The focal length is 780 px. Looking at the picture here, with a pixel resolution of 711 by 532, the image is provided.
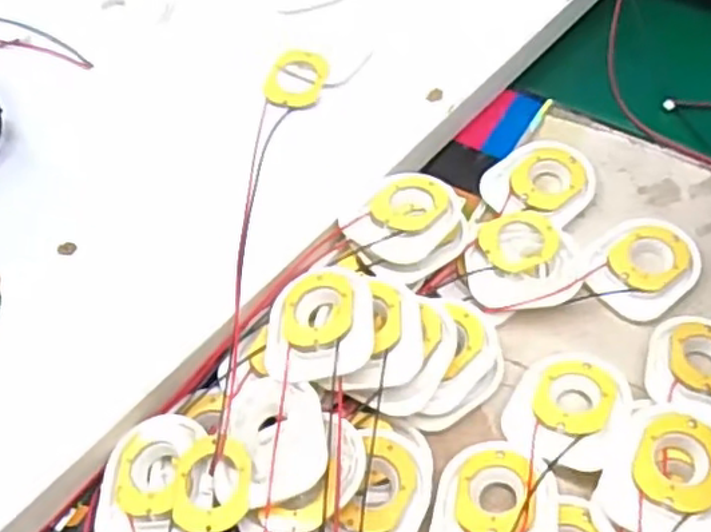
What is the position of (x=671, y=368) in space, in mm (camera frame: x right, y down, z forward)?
(142, 46, 352)

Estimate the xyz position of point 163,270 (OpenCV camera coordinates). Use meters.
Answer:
(-0.092, 0.002, 0.372)

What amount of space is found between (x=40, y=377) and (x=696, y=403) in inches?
11.31

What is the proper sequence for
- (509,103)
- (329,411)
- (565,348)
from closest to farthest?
(329,411), (565,348), (509,103)

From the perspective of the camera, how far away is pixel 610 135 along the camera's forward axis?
0.435 metres

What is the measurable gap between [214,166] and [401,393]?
0.523 ft

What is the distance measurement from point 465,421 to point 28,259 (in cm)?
22.1

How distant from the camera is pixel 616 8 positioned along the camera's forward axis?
19.39 inches

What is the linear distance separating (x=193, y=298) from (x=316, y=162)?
100mm

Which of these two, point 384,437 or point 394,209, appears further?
point 394,209

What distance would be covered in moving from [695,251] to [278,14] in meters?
0.276

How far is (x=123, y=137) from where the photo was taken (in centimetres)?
41.8

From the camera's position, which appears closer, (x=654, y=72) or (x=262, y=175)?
(x=262, y=175)

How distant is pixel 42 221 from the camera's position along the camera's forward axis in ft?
1.270

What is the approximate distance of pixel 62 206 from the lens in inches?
15.46

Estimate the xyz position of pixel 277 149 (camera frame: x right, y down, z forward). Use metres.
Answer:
(-0.041, -0.062, 0.411)

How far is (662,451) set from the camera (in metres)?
0.321

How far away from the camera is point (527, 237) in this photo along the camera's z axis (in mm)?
389

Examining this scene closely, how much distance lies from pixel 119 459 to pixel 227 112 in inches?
7.60

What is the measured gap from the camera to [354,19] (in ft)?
1.553

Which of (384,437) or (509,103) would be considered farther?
(509,103)

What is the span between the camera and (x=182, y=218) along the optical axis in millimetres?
388

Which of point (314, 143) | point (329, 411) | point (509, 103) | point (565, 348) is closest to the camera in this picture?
point (329, 411)
